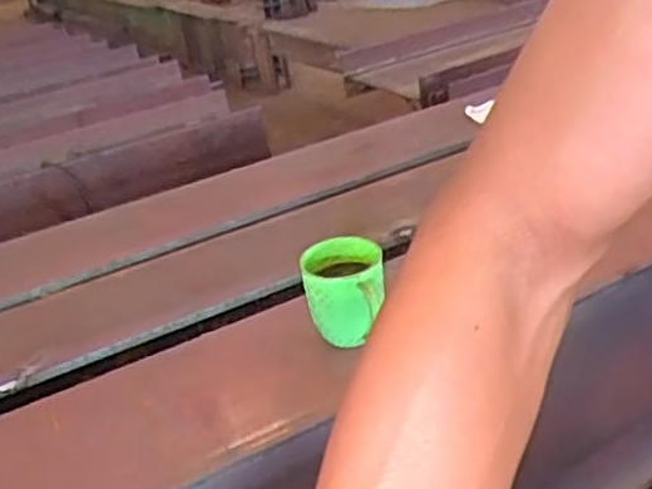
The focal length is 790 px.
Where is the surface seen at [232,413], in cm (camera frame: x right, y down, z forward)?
(-7.9, 14.3, 67.7)

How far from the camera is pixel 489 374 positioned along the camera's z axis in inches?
10.11

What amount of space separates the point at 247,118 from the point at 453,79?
0.78 meters

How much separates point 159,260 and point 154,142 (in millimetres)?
1435

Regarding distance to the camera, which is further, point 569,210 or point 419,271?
point 419,271

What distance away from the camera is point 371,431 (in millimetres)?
256

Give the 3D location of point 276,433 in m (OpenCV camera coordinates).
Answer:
(-0.041, 0.155, 0.652)

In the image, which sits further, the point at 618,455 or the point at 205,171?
the point at 205,171

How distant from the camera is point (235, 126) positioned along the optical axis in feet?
8.52

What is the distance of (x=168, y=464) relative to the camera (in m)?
0.63

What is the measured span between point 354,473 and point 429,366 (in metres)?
0.04

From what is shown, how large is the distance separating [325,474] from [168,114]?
2.37 metres

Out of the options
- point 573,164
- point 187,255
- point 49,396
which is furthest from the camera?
point 187,255

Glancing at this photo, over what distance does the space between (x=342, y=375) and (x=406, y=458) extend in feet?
1.47

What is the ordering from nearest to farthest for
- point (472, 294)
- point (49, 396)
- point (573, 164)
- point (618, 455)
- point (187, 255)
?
point (573, 164), point (472, 294), point (49, 396), point (187, 255), point (618, 455)

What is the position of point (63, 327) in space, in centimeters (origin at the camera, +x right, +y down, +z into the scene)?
(-26.8, 8.5, 82.0)

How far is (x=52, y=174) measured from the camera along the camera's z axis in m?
2.01

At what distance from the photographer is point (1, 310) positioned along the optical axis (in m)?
0.86

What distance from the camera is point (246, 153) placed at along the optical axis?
2.78 m

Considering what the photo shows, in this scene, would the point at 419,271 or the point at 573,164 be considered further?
the point at 419,271

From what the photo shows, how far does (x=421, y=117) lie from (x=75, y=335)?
0.65 metres

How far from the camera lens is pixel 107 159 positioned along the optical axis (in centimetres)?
222.6

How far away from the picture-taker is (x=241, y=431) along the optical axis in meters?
0.65
